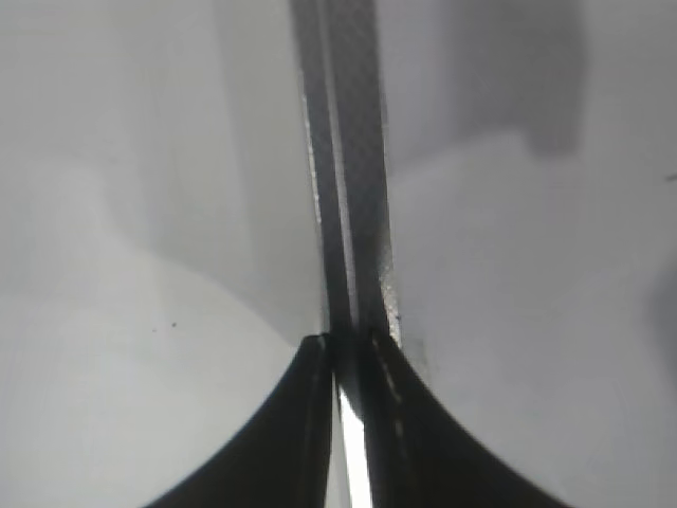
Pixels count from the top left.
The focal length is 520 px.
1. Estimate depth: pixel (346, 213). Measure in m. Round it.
Approximately 0.12 m.
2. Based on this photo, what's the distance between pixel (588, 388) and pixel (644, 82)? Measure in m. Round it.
Approximately 0.08 m.
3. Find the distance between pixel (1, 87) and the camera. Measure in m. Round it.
Approximately 0.12 m.
